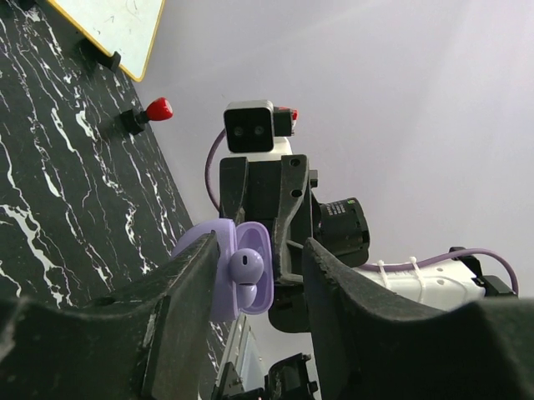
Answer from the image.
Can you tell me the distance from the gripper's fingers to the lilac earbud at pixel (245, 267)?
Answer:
0.012 metres
